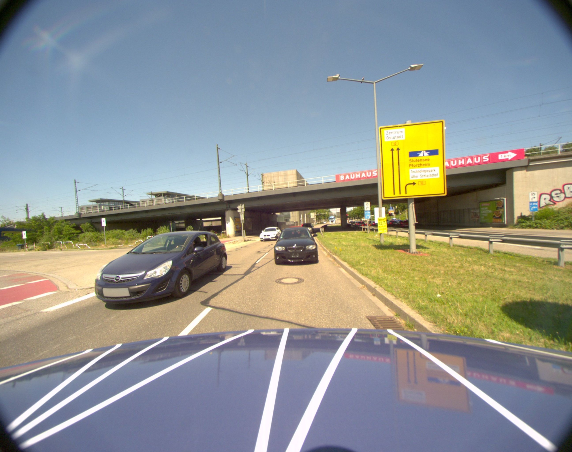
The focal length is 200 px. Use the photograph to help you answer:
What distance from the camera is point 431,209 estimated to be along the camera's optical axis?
3752 centimetres

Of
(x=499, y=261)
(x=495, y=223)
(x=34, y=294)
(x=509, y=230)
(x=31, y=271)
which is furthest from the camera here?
(x=495, y=223)

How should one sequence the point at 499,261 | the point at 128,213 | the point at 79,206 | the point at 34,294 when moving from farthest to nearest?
the point at 79,206 > the point at 128,213 > the point at 499,261 > the point at 34,294

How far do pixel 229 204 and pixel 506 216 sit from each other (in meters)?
36.1

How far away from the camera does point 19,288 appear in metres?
6.73

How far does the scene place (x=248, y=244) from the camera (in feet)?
60.5

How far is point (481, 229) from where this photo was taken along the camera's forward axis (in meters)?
22.4

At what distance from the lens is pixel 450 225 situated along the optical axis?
31615 mm

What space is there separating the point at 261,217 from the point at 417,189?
1620 inches

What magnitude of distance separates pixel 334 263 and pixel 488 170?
2374 centimetres

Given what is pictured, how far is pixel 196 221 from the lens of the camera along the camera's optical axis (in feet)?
223

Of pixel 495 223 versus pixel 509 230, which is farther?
pixel 495 223

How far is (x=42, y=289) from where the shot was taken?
21.4 feet

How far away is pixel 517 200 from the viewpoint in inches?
790

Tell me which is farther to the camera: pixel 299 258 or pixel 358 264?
pixel 299 258

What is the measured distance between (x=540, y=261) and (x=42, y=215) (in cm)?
5581

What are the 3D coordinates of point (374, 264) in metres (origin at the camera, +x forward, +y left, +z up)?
(6.75, -2.94, -1.21)

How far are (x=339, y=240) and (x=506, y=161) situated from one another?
19.6 m

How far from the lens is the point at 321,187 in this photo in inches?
1061

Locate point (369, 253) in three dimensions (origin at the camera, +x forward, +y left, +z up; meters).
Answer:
(9.27, -3.83, -1.15)

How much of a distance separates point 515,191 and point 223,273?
94.4ft

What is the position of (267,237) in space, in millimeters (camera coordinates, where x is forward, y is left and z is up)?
(20495, 2004, -959)

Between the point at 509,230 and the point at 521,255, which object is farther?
the point at 509,230
